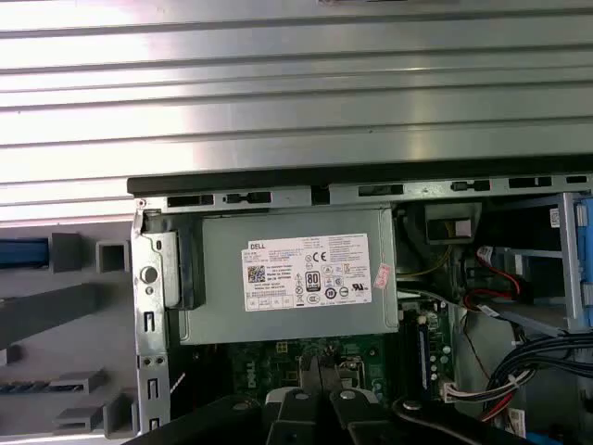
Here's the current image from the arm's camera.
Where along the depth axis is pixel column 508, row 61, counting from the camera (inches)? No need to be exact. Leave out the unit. 15
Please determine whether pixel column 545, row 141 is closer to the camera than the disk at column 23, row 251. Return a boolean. False
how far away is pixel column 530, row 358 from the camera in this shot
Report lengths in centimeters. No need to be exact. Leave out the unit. 31
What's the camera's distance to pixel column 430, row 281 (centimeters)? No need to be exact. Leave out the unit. 37
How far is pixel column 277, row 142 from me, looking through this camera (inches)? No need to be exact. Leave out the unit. 15
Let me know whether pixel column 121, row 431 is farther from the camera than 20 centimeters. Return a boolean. True
